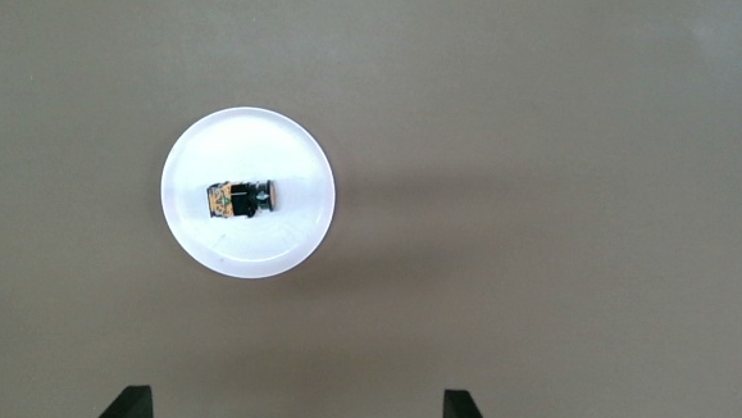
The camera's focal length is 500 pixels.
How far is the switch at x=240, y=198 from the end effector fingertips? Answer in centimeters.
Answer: 37.7 cm
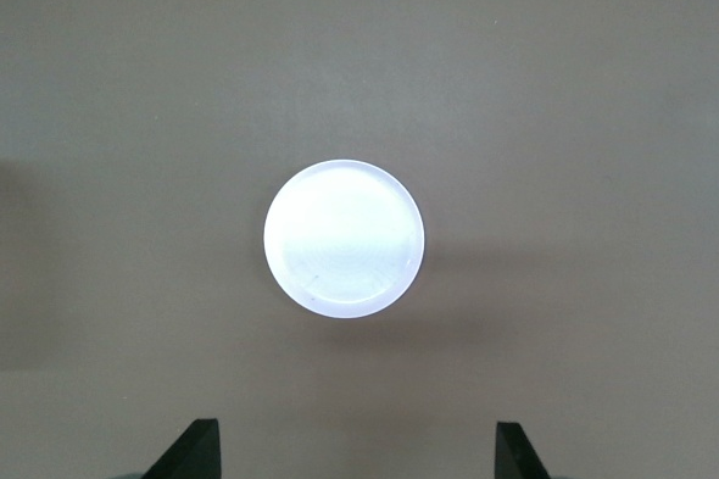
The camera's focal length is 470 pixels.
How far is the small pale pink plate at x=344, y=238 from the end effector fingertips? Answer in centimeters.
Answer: 40.7 cm
